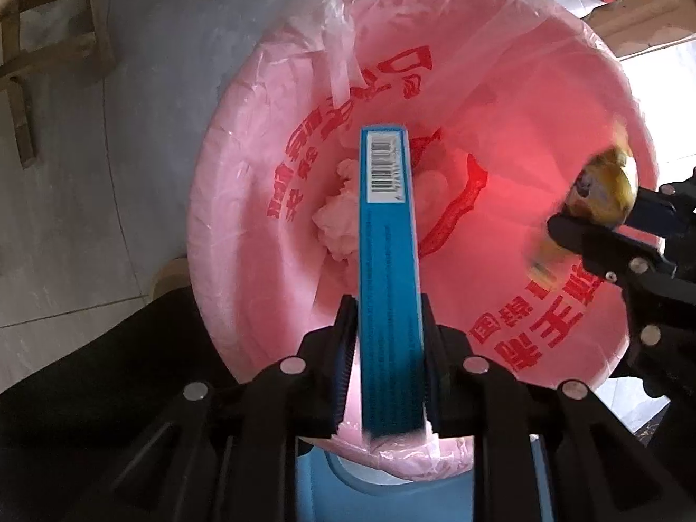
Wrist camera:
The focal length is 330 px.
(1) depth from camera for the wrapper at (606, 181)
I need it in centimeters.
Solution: 10.4 cm.
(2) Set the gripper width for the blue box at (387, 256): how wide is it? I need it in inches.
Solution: 0.7 in.
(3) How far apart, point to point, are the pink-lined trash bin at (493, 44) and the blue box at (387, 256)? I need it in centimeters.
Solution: 13.6 cm.
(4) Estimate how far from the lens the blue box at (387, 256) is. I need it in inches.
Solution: 3.7 in.
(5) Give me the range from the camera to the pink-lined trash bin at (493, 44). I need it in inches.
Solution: 6.0 in.
